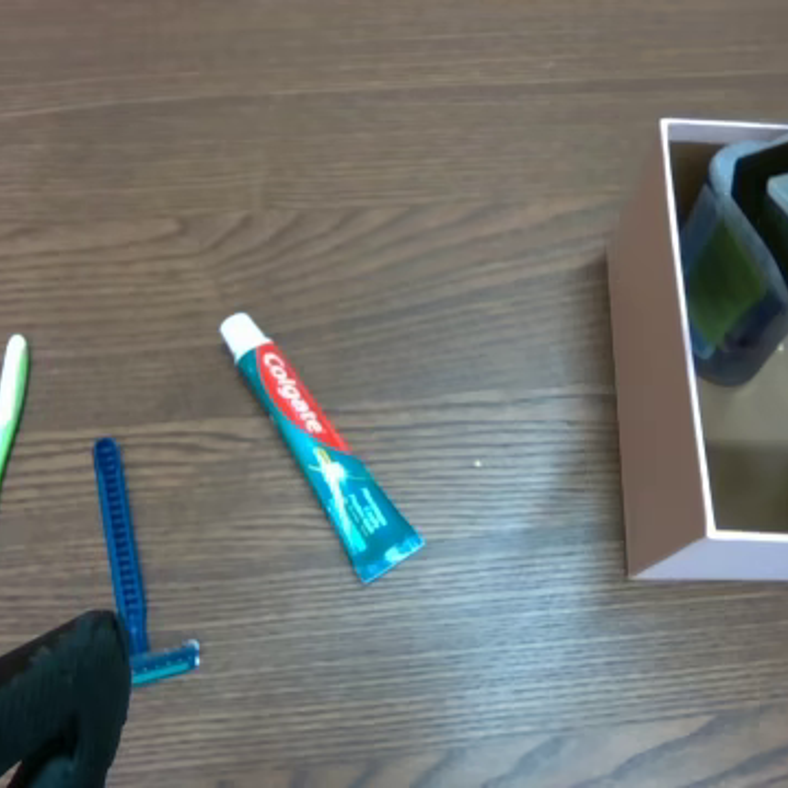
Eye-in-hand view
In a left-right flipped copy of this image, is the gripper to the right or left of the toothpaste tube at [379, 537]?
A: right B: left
B: left
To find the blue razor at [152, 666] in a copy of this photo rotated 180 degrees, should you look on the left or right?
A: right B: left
A: right
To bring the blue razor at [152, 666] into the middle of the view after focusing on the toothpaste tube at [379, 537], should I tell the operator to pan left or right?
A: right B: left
B: left
